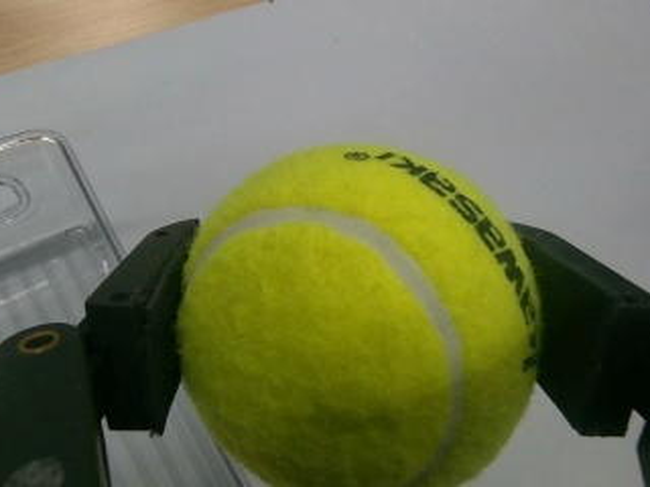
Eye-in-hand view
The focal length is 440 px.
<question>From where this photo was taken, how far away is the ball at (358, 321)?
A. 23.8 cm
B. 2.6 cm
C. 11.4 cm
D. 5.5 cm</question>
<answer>D.</answer>
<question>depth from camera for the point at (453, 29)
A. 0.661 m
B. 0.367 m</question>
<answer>B.</answer>
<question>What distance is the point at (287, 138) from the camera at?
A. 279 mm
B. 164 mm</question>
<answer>A.</answer>
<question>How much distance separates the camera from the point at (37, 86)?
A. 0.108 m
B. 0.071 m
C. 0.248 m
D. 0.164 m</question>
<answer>C.</answer>
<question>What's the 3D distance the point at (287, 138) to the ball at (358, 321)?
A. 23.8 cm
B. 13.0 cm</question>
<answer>A.</answer>
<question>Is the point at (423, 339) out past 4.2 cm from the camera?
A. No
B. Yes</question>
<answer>B.</answer>
